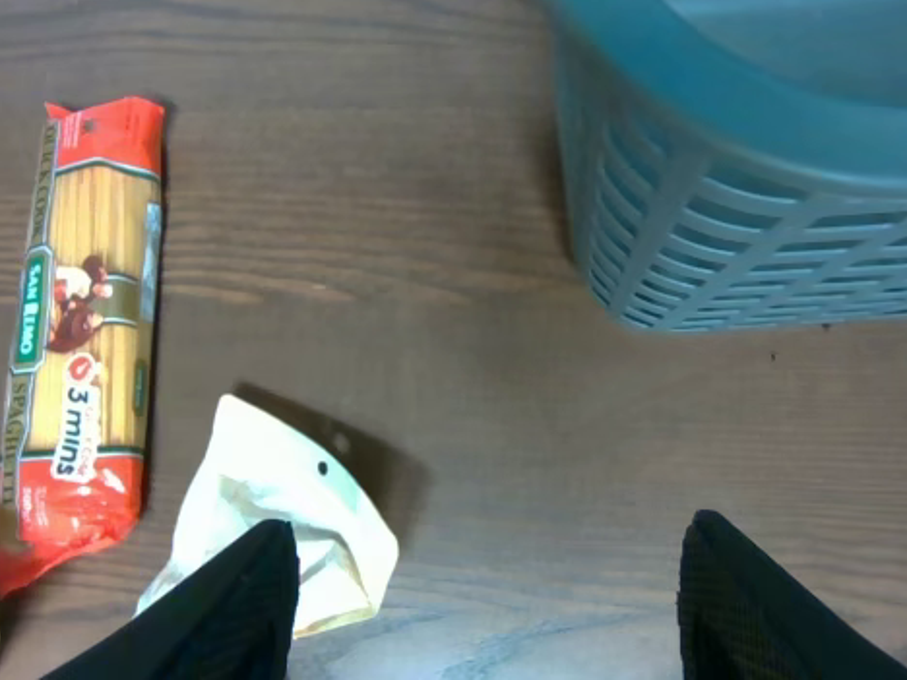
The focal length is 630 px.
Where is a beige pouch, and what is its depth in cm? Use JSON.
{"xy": [270, 475], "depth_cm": 35.5}
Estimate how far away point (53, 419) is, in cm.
35.7
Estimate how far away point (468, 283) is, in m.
0.399
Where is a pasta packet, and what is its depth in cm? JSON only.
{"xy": [82, 351], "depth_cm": 36.5}
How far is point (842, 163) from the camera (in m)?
0.115
